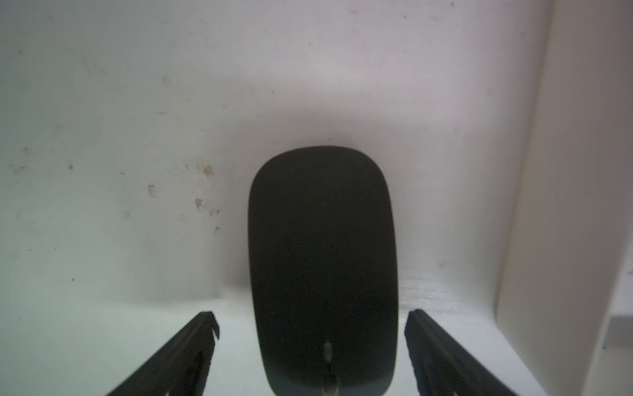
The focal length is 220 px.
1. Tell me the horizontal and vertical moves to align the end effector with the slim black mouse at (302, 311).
Needs 0.004m left and 0.013m up to point at the slim black mouse.
